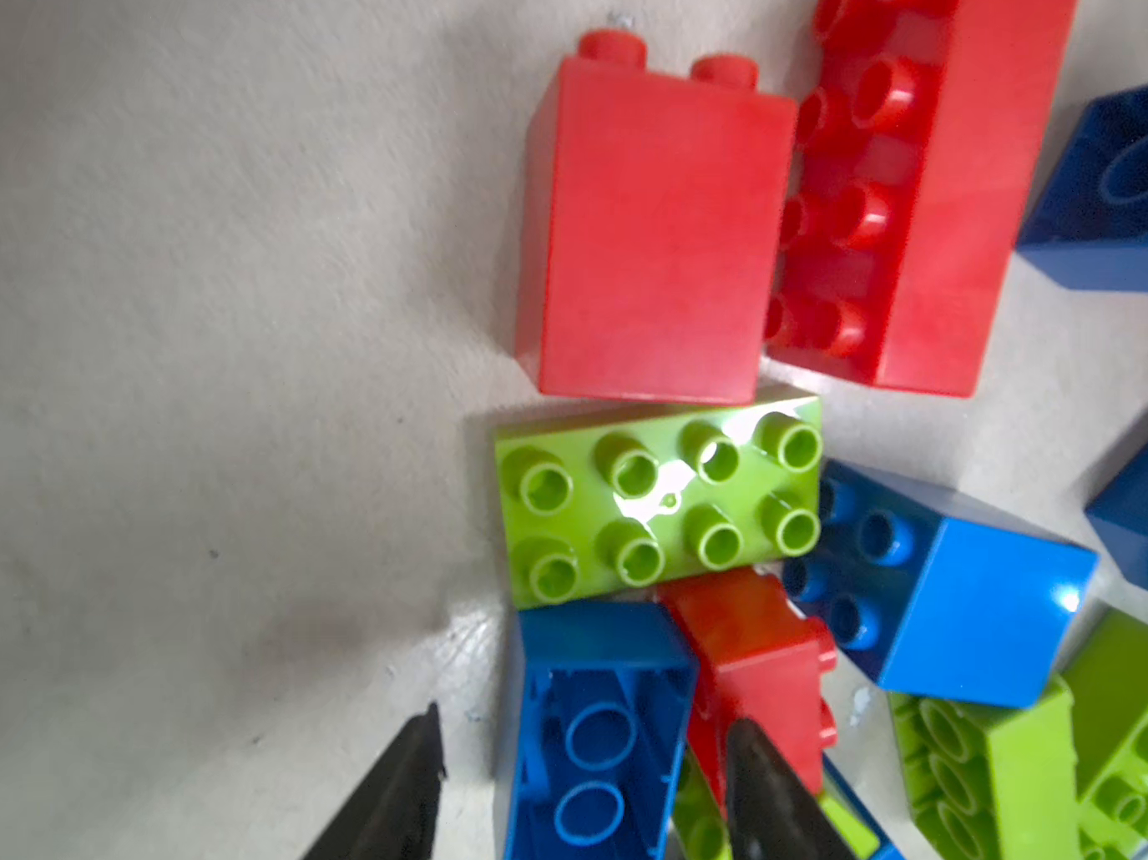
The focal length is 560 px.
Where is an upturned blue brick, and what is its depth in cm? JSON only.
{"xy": [594, 781], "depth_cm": 10.0}
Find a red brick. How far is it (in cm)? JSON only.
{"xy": [759, 668], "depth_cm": 9.7}
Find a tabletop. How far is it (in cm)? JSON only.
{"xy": [116, 383], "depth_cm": 9.2}
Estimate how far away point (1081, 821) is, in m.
0.142
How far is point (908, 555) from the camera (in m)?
0.102
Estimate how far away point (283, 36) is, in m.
0.085
